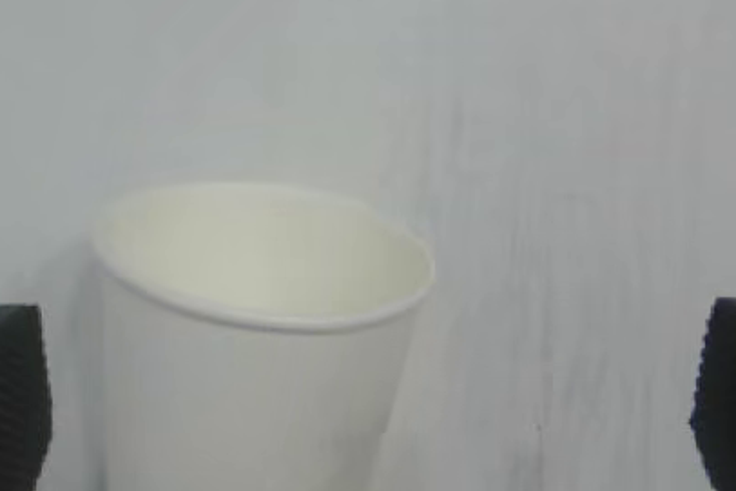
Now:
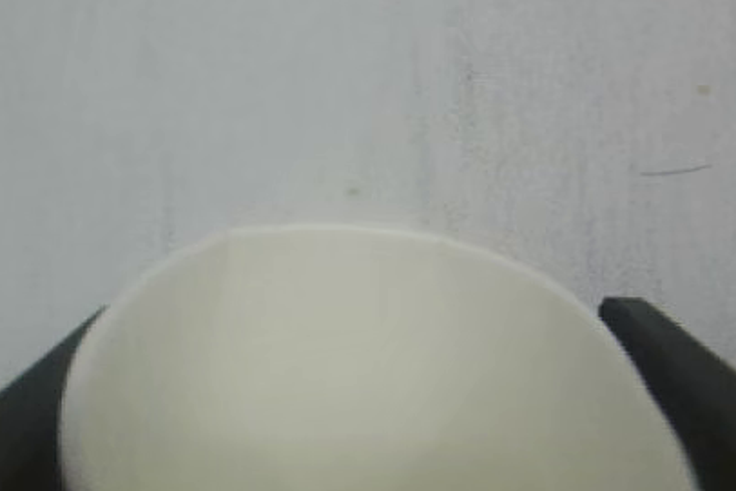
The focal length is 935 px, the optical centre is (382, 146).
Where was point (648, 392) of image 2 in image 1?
on the gripper
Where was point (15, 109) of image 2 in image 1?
[179, 108]
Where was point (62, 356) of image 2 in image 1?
on the gripper
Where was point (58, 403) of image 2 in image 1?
on the gripper
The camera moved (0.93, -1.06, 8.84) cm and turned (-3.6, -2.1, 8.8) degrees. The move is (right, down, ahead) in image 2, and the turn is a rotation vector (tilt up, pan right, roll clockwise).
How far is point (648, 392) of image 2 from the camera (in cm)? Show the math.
Same point in image 1: it moves with the camera, so can't triangulate
Depth by eye ~ 10.3 cm
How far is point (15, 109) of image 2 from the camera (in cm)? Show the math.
Same point in image 1: (179, 108)
Lens distortion: small
Without the rotation = (179, 108) rotated by (3.6, 2.1, -8.8) degrees = (206, 78)
Disparity in x = 206 - 15 = 191 px
Pixels from centre = 206 - 382 = -176 px
Depth = (focal length * move right - pixels from centre * move ahead) / disparity = (935 * 0.93 - (-176) * 8.84) / 191 = (869.55 - (-1555.84)) / 191 = 2425.39 / 191 = 12.7 cm
